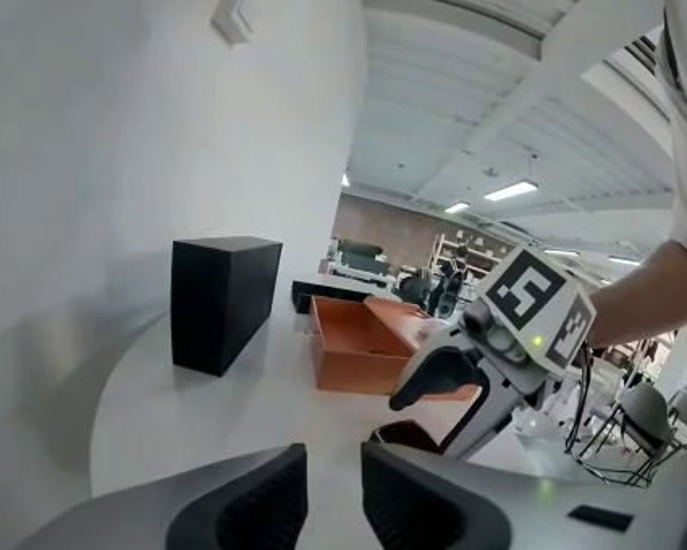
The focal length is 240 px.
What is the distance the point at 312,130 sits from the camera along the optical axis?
1049mm

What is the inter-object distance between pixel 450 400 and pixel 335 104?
1526 millimetres

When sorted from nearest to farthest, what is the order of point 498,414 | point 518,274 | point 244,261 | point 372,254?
1. point 498,414
2. point 518,274
3. point 244,261
4. point 372,254

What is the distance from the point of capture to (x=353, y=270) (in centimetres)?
371.3

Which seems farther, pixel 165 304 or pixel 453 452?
pixel 165 304

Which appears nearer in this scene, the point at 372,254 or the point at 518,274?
the point at 518,274

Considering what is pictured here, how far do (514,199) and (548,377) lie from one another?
14.653 feet

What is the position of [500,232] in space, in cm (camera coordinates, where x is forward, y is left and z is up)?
(417.2, -284.8, 87.6)

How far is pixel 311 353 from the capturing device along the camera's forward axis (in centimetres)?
37.0

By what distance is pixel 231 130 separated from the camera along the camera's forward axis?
503 millimetres

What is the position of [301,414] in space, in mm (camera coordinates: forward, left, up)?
(227, 44, -147)

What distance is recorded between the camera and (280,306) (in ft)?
1.824

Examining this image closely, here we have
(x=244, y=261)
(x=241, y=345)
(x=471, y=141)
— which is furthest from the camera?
(x=471, y=141)

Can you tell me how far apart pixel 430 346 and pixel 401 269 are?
3.965 meters

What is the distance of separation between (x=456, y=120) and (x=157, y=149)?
2.951 m

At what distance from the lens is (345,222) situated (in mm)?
4214

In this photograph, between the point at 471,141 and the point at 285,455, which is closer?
the point at 285,455

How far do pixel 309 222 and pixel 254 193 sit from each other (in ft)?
2.381

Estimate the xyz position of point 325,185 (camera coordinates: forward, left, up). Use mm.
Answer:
(1582, 110, 582)

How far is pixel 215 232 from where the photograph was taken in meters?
0.539

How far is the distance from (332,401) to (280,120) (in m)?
0.809

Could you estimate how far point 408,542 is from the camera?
49 mm

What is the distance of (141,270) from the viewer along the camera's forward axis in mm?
334
